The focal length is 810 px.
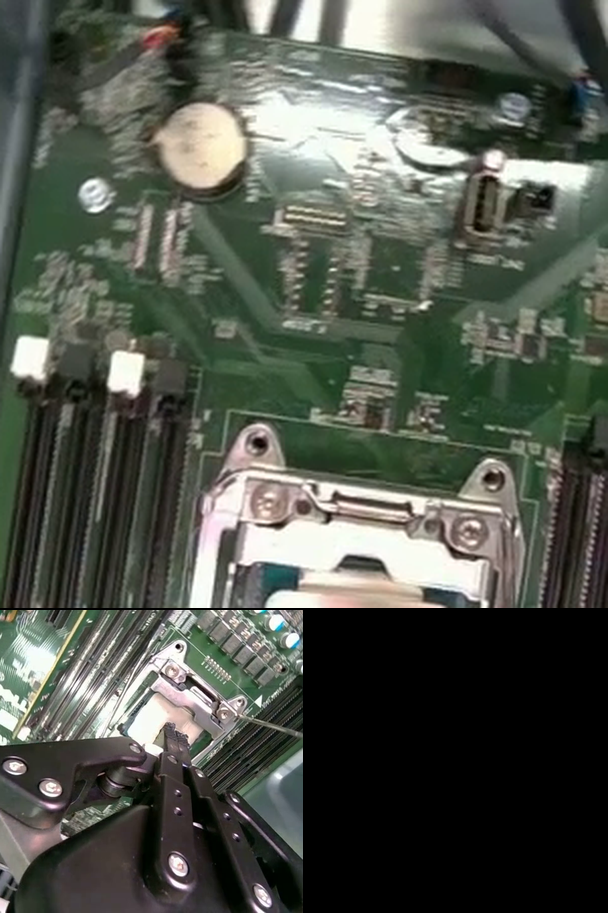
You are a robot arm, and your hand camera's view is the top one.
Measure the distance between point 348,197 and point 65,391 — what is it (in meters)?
0.079

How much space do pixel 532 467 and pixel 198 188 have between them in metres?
0.101

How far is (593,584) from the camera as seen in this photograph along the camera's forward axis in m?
0.180

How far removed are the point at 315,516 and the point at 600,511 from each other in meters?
0.066

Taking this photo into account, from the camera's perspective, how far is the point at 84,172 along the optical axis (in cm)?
19.3

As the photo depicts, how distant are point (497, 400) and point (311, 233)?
5.9 cm

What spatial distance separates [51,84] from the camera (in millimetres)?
194

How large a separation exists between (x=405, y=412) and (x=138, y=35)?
109 millimetres

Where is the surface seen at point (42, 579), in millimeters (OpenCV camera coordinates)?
(-60, 63, 180)

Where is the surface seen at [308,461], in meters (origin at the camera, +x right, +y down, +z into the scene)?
(0.001, 0.037, 0.186)

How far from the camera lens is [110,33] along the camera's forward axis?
0.643 ft

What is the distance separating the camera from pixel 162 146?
0.188 meters

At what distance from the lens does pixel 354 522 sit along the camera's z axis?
0.586 ft

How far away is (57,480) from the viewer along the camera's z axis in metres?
0.182

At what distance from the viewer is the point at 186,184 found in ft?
0.612

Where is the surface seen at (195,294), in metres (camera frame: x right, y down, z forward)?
(-0.026, -0.002, 0.190)

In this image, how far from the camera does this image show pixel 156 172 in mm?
193

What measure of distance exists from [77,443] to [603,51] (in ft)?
0.455
